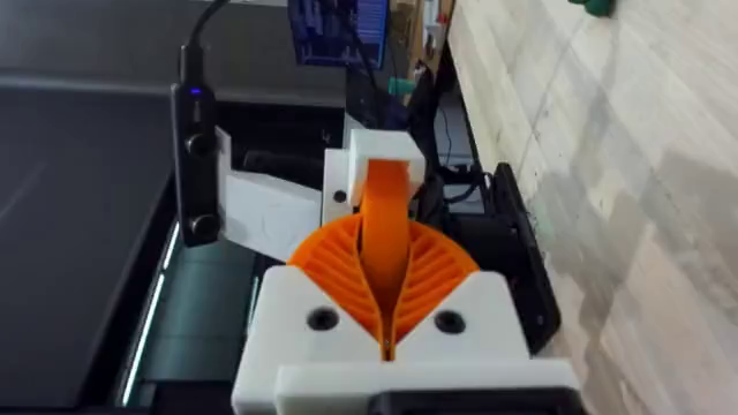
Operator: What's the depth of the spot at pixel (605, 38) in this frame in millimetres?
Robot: 277
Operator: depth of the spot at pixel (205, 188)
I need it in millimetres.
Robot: 294
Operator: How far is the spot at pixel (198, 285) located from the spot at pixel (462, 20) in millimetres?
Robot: 2881
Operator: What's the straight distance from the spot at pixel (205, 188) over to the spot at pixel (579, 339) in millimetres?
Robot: 277
